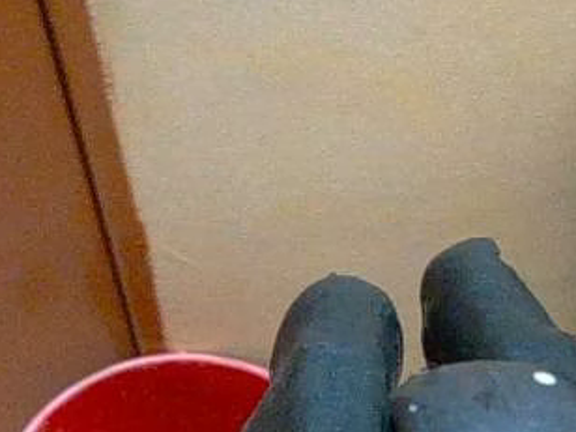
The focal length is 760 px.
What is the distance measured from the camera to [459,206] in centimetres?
68.2

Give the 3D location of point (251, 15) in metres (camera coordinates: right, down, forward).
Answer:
(-0.025, -0.150, 0.598)

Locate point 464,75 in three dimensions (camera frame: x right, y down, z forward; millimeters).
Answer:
(141, -111, 610)

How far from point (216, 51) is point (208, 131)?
0.236 feet

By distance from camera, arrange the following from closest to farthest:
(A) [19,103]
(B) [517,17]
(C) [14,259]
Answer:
(B) [517,17] → (A) [19,103] → (C) [14,259]

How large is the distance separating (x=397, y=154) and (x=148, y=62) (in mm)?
213

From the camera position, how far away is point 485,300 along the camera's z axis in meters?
0.088

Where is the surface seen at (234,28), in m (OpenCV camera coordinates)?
(-0.038, -0.141, 0.606)

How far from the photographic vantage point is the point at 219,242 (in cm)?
72.8

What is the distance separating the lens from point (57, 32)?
619mm

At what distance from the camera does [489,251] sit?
3.98 inches

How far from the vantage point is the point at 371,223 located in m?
0.702

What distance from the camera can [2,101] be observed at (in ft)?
2.154

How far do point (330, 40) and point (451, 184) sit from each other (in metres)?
0.167

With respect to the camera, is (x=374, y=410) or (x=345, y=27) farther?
(x=345, y=27)

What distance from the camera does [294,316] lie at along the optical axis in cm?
9.1

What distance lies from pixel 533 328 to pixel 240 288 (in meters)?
0.686

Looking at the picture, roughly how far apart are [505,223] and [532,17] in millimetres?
191

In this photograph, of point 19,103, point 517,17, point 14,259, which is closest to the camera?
point 517,17

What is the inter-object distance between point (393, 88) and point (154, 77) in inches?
7.47

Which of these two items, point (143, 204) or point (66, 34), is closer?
point (66, 34)

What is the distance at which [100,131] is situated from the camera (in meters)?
0.667
